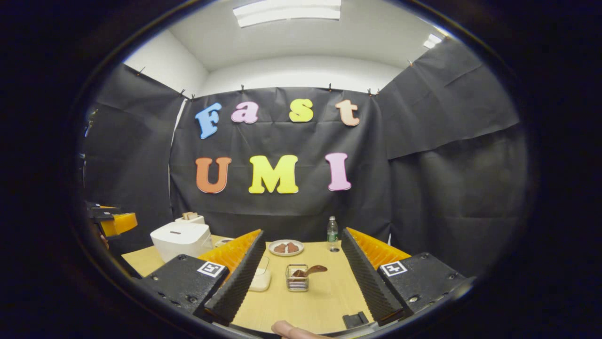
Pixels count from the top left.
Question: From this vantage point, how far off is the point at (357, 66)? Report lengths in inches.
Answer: 59.1 in

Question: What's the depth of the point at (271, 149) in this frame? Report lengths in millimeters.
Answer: 1103 mm

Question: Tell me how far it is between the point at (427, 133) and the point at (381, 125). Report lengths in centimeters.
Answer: 51.8 cm

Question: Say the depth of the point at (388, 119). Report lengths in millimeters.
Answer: 1075 mm

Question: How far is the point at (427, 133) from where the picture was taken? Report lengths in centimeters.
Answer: 66.4 cm

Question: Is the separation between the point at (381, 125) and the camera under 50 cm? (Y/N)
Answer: N

